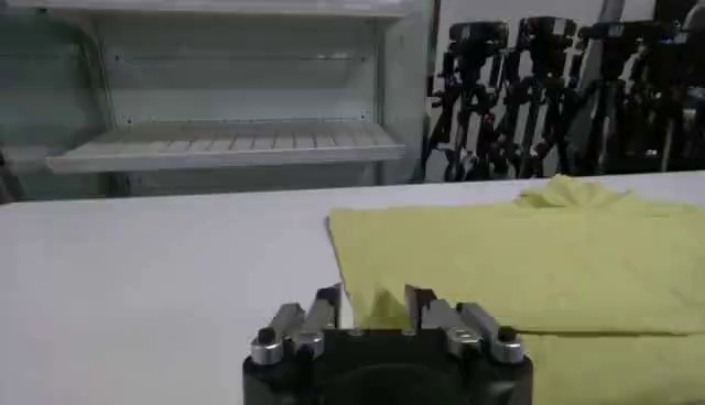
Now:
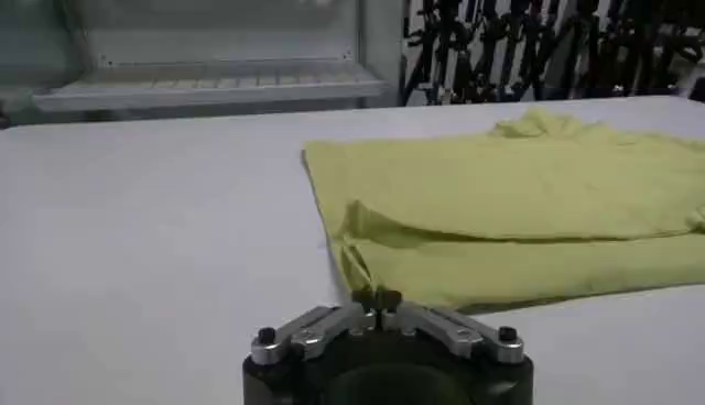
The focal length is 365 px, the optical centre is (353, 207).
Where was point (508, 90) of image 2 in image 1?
[532, 152]
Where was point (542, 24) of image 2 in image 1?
[564, 86]
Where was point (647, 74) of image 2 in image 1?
[679, 136]
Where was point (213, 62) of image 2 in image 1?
[230, 121]
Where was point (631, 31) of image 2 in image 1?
[658, 94]
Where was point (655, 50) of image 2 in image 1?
[686, 112]
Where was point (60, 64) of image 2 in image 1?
[78, 123]
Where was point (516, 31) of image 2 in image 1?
[539, 94]
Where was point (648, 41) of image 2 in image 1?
[677, 102]
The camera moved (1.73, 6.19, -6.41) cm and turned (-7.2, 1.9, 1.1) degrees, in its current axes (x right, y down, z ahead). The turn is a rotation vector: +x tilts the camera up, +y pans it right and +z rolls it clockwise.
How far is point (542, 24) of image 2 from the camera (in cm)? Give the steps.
Match in image 1: (564, 86)
Lens distortion: small
With the camera's turn undone = (564, 86) rotated by (7.2, -1.9, -1.1) degrees = (556, 31)
Parallax in x = 556 - 542 = 14 px
Pixels from centre = 556 - 353 = 203 px
Depth = (focal length · move right - pixels from centre · move ahead) / parallax = (365 · 1.73 - 203 · (-6.41)) / 14 = (631.45 - (-1301.23)) / 14 = 1932.68 / 14 = 138.0 cm
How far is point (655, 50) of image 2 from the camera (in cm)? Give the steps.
Match in image 1: (686, 112)
Lens distortion: small
With the camera's turn undone = (686, 112) rotated by (7.2, -1.9, -1.1) degrees = (676, 58)
Parallax in x = 676 - 655 = 21 px
Pixels from centre = 676 - 353 = 323 px
Depth = (focal length · move right - pixels from centre · move ahead) / parallax = (365 · 1.73 - 323 · (-6.41)) / 21 = (631.45 - (-2070.43)) / 21 = 2701.88 / 21 = 128.7 cm
